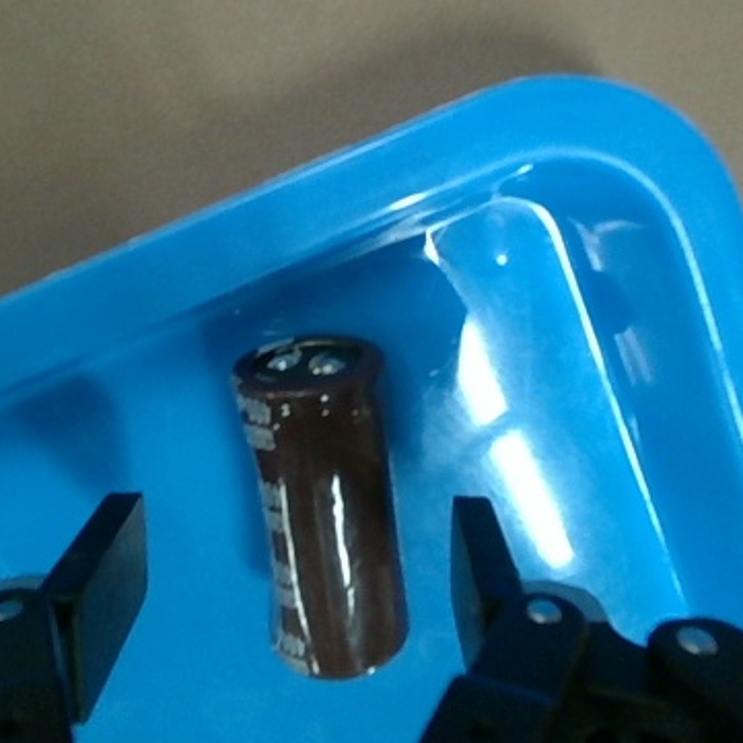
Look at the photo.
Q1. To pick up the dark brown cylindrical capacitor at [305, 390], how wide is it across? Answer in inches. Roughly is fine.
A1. 1 inch

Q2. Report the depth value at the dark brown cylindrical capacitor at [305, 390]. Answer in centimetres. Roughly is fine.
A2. 14 centimetres

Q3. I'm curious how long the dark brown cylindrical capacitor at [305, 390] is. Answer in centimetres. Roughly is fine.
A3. 7 centimetres

